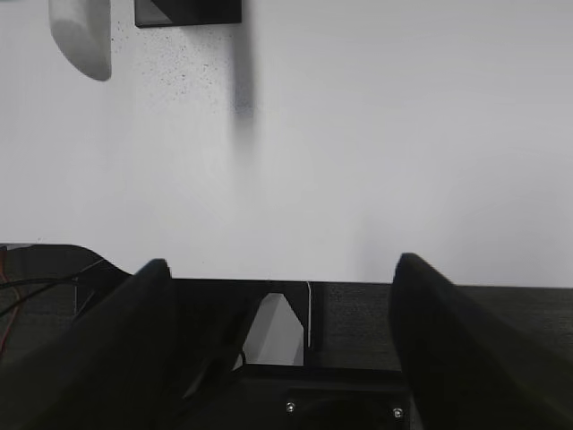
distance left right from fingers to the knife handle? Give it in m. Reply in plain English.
The off-center distance of the knife handle from the gripper centerline is 0.077 m left.

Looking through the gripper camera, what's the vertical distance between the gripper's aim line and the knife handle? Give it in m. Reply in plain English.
In the tool frame, the up-or-down offset from the tool line to the knife handle is 0.059 m up.

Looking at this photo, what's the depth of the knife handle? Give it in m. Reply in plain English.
The range from the camera to the knife handle is 0.173 m.

